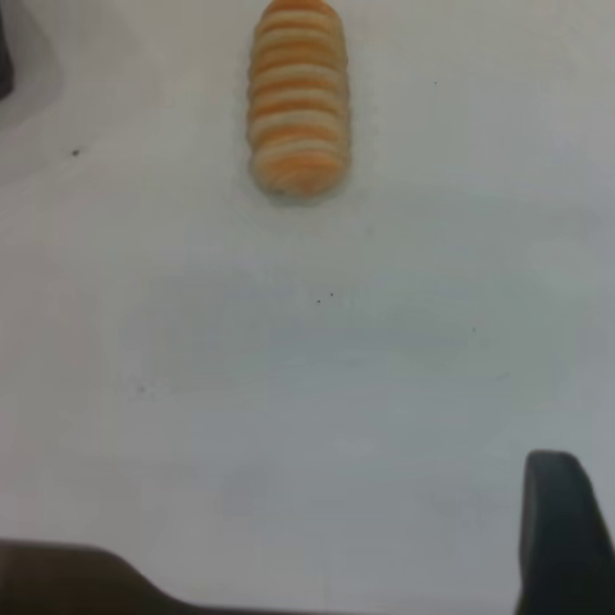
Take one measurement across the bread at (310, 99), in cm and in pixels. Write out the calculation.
Physical span ≈ 6.4 cm
Opposite edges: (249, 99), (350, 99)
Span in the image = 350 - 249 = 101 px
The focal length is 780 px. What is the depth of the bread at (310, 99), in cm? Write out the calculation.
Depth = focal length * physical span / span in the image = 780 * 6.4 / 101 = 49.4 cm
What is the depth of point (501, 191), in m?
0.504
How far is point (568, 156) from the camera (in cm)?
51.6
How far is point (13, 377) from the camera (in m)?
0.445
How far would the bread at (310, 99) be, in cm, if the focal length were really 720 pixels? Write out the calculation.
Depth = focal length * physical span / span in the image = 720 * 6.4 / 101 = 45.6 cm
